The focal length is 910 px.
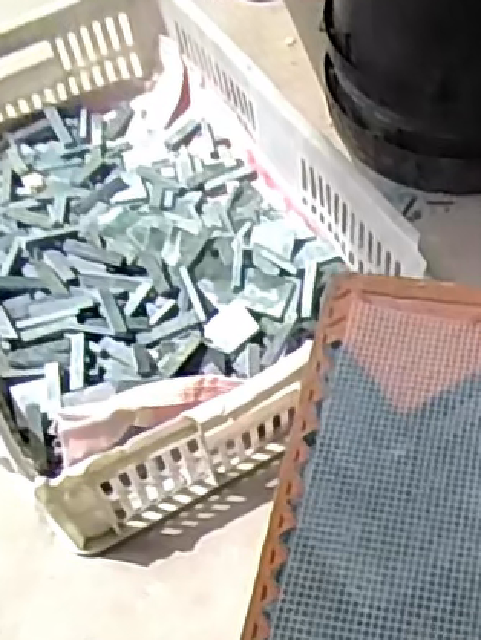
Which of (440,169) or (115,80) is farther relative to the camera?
(115,80)

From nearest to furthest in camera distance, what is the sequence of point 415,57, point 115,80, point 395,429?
point 395,429, point 415,57, point 115,80

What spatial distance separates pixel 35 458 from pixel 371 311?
1.271 feet

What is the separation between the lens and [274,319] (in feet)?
2.861

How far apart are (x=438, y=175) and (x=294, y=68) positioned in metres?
0.263

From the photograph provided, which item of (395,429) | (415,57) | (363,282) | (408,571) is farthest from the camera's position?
(415,57)

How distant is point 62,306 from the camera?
33.96 inches

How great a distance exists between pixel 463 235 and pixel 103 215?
0.383 metres

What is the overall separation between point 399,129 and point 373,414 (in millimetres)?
567

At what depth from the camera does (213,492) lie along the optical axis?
0.831m

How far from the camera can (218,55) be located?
1013mm

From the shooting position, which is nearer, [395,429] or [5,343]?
[395,429]

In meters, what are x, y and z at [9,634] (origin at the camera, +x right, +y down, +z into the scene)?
(-0.199, 0.271, 0.777)

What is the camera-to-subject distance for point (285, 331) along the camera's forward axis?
0.860 m

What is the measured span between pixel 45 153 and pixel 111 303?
0.256m

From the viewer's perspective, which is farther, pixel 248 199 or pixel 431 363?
pixel 248 199

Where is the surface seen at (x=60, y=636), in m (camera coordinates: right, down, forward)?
(-0.156, 0.273, 0.774)

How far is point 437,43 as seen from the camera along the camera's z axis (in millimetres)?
918

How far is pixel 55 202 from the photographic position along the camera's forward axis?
99.4cm

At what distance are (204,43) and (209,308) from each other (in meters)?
0.314

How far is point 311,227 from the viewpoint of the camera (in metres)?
0.954

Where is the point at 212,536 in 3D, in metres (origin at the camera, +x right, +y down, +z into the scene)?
(-0.026, 0.196, 0.810)

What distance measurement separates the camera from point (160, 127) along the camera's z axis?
1.082 m
